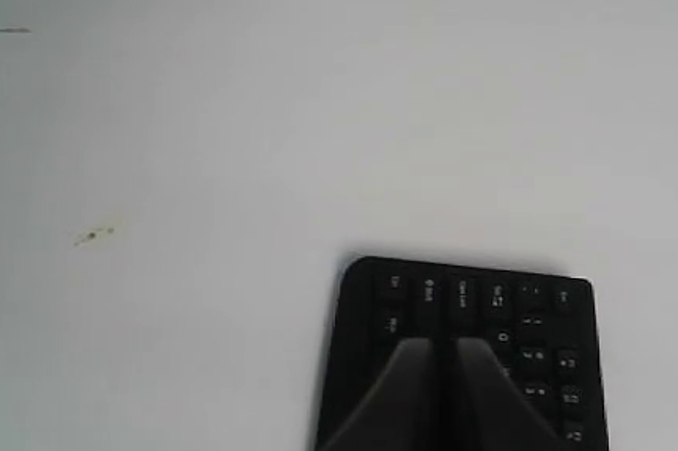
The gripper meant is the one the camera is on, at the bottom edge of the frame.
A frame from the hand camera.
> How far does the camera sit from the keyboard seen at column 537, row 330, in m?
Close to 0.414 m.
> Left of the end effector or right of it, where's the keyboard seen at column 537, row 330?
Pretty sure it's right.
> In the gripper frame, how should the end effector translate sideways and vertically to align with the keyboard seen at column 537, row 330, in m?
Move 0.057 m right and 0.127 m down.
